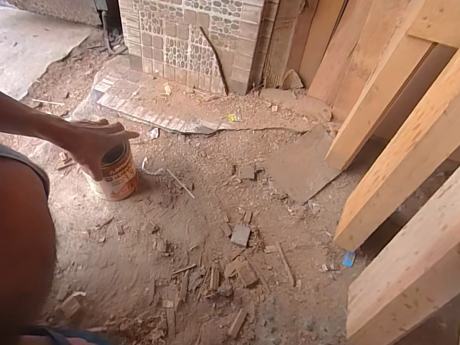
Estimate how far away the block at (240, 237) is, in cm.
59.5
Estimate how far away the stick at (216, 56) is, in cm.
73.7
